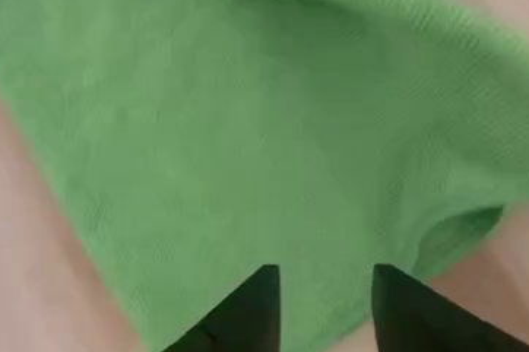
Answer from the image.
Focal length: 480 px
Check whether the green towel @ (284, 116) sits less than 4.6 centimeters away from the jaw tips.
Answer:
No
